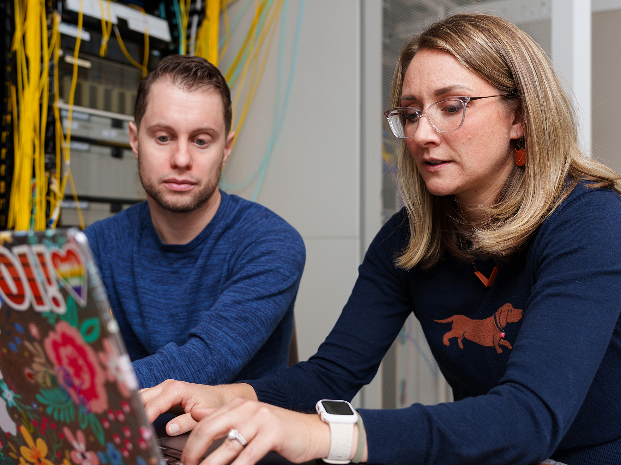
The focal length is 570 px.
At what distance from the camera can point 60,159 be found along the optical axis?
186 cm

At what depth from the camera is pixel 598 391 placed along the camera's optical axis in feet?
2.85

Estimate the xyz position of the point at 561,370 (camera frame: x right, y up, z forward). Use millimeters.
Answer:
(289, -160, 672)

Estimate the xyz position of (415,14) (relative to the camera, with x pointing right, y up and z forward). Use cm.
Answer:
(35, 73, 194)

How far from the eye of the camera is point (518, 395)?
0.65m

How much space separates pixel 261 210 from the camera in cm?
134

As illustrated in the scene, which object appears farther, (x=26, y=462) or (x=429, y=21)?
(x=429, y=21)

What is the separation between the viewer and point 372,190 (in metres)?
2.01

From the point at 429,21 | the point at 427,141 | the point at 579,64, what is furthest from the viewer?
the point at 429,21

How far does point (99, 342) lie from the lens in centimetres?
36

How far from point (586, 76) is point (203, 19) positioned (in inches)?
58.7

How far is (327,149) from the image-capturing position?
2.10 meters

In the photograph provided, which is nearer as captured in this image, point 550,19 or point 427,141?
point 427,141

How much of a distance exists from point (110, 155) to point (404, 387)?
1328 mm

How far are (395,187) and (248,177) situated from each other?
67cm

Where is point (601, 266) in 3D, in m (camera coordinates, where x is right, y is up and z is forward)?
(0.38, -0.04, 0.75)

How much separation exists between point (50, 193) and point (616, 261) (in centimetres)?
166

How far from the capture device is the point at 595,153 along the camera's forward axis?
2390 millimetres

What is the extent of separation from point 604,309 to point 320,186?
57.5 inches

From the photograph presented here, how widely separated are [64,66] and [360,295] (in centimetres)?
137

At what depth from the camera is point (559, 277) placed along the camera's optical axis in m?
0.75

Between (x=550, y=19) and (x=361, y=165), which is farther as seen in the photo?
(x=361, y=165)

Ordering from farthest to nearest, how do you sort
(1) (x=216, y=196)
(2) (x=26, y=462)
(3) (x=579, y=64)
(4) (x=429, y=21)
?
(4) (x=429, y=21) → (3) (x=579, y=64) → (1) (x=216, y=196) → (2) (x=26, y=462)
